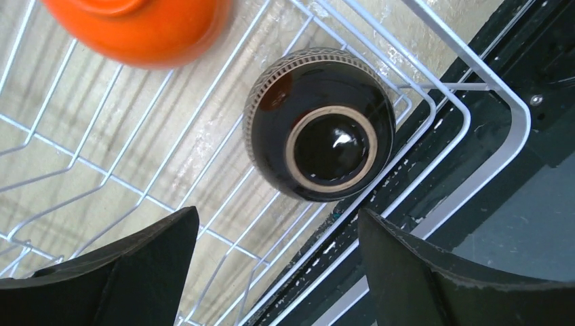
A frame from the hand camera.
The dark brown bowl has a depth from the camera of 6.3 in.
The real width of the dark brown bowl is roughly 3.7 in.
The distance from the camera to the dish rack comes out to 10.5 in.
